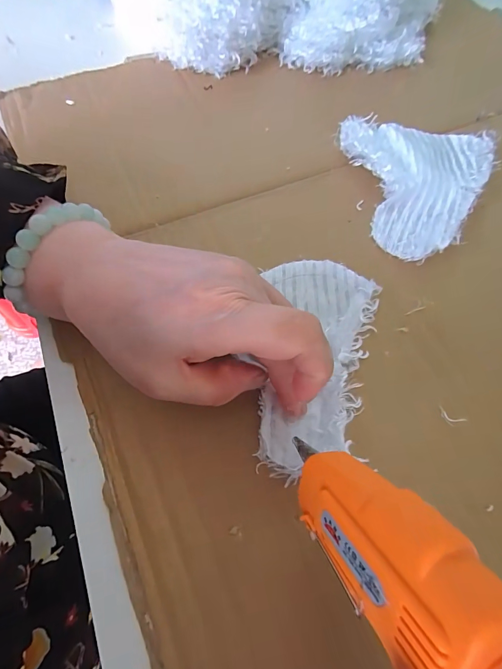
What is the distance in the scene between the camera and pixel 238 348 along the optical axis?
0.135m

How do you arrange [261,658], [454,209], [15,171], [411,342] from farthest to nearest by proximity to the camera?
[454,209], [411,342], [15,171], [261,658]

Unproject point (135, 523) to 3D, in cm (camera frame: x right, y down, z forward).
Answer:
(-5.9, 9.6, 17.4)

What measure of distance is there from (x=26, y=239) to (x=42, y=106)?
0.712 ft

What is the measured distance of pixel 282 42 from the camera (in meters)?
0.332

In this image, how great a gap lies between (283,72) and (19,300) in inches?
12.60

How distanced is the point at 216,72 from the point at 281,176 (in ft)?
0.439

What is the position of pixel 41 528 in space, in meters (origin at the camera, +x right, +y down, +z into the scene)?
(-0.142, 0.131, 0.232)

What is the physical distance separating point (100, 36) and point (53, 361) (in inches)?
14.06

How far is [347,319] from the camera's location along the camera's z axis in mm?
218

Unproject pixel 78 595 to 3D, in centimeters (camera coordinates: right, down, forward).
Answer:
(-12.1, 18.3, 24.0)

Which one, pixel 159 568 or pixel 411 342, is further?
pixel 411 342

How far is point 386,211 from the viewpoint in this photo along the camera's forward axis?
0.846 ft

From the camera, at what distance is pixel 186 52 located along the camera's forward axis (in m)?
0.306

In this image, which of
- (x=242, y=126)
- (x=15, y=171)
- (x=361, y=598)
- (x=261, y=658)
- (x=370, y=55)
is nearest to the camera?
(x=361, y=598)

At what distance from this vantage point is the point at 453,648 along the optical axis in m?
0.077

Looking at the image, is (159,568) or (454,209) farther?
(454,209)

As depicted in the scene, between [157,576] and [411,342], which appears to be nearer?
[157,576]

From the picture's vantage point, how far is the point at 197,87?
1.035 feet

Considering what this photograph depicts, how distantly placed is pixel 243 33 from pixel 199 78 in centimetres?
5.0

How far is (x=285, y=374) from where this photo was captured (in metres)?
0.171

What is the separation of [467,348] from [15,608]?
0.975 ft

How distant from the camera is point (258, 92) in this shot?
0.312m
